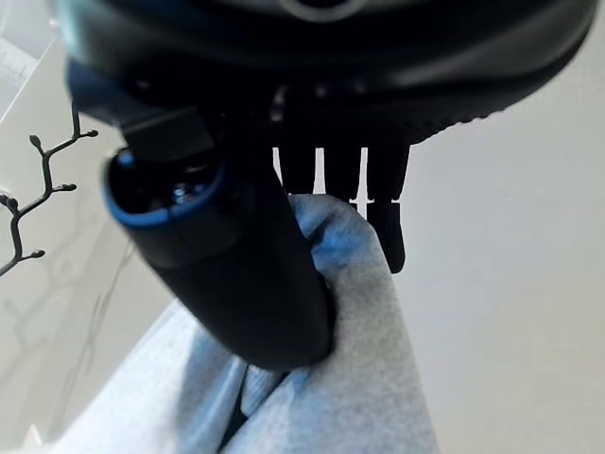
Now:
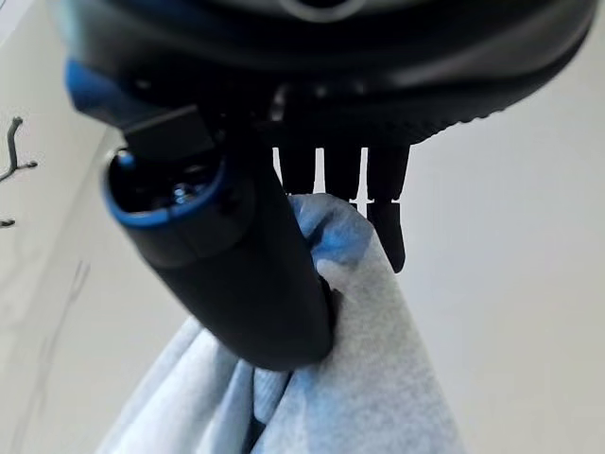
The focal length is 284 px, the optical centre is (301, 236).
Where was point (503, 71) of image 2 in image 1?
on the gripper
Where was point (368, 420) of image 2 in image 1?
moved
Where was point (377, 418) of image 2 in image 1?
moved
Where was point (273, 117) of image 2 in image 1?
on the gripper
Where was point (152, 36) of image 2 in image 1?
on the gripper
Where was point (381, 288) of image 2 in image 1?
moved
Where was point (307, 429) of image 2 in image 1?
moved
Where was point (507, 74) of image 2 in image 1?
on the gripper
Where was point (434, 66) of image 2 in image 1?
on the gripper
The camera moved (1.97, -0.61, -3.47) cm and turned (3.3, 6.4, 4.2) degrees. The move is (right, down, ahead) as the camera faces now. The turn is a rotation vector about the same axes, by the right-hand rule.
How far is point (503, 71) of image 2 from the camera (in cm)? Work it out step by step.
Match in image 1: it moves with the camera, so can't triangulate
Estimated depth ~ 5.3 cm
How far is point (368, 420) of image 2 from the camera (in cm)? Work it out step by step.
Match in image 1: it moved, so can't triangulate
Estimated depth ~ 6.1 cm
